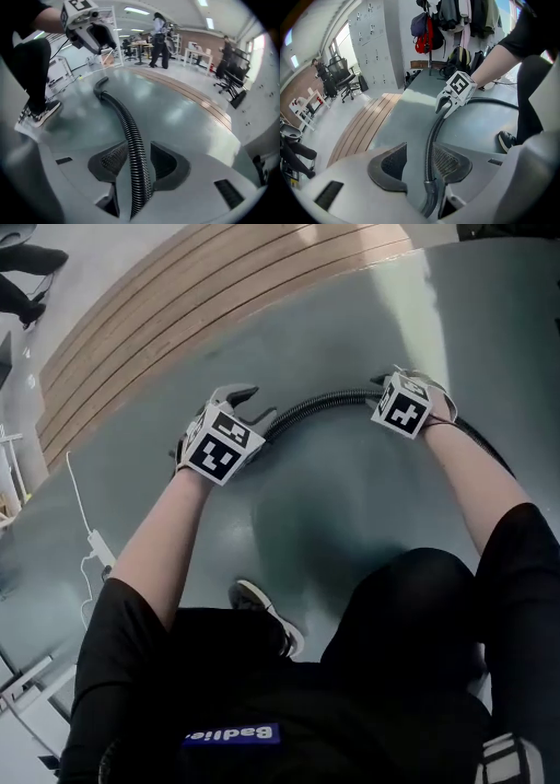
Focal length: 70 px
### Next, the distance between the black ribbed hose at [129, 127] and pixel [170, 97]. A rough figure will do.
9 in.

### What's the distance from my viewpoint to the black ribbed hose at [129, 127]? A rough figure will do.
5 in.

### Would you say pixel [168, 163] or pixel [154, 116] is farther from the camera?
Pixel [154, 116].

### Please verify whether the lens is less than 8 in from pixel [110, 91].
No.

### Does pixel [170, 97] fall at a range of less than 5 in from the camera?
No.

